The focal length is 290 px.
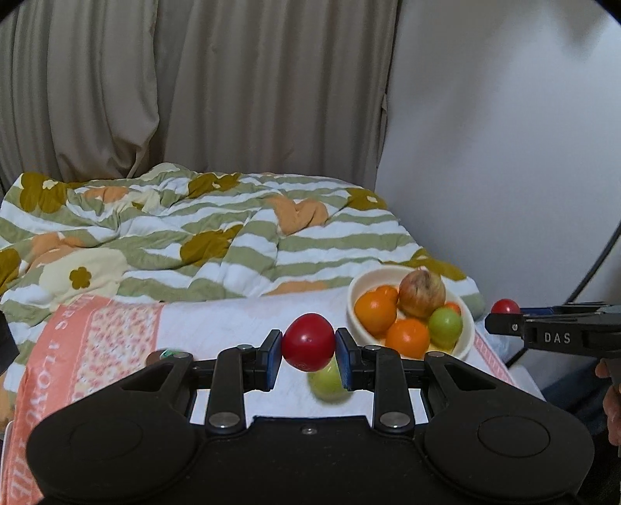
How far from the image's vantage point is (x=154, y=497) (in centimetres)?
3.5

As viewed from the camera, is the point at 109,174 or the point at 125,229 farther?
the point at 109,174

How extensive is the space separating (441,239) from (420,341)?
0.834 m

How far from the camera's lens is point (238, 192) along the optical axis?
3.585 feet

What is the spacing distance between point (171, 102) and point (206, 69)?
0.217 meters

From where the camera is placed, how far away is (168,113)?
107.5cm

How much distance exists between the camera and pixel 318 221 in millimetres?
989

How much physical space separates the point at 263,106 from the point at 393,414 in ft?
4.645

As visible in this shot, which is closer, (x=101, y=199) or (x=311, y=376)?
(x=311, y=376)

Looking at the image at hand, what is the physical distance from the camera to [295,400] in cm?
29.8

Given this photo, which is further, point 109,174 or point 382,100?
point 382,100

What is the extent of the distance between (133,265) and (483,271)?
1.074m

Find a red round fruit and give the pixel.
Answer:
(308, 342)

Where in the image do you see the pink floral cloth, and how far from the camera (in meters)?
[116, 333], 0.319 meters

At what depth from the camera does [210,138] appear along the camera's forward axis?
1.255 meters

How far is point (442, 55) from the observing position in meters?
0.818

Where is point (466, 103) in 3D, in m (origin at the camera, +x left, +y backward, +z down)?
(-0.553, -0.793, -0.595)

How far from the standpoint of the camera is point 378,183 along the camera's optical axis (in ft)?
4.691

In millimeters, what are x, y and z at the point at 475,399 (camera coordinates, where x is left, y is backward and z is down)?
(-45, -64, 35)
